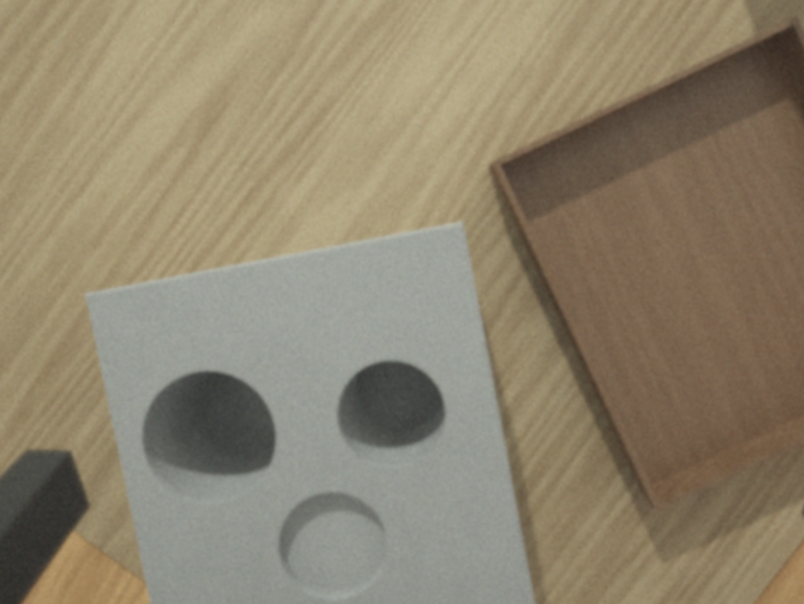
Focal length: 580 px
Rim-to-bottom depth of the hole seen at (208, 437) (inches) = 1.3
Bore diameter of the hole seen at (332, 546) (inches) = 1.0
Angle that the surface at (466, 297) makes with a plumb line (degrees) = 90
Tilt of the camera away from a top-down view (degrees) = 7
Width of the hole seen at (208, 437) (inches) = 1.2
